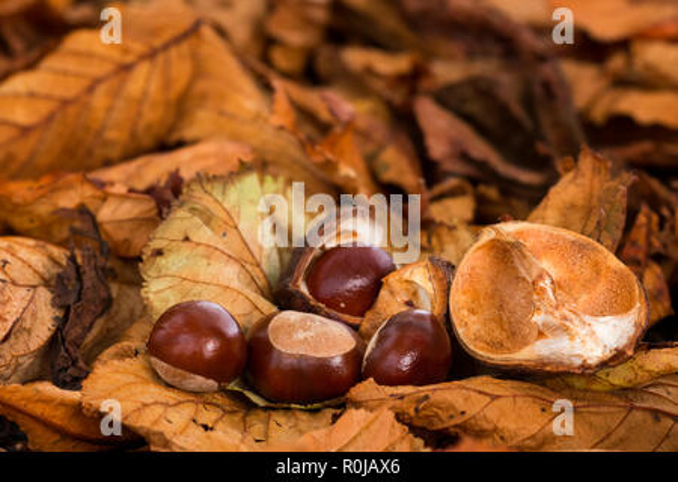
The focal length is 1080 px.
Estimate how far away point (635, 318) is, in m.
0.283
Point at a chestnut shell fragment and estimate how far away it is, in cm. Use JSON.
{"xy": [546, 300], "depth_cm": 29.0}
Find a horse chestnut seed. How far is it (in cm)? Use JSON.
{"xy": [303, 357], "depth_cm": 28.6}
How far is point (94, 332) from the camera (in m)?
0.318
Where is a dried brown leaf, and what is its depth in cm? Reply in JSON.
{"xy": [192, 411], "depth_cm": 27.6}
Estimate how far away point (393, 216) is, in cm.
34.6
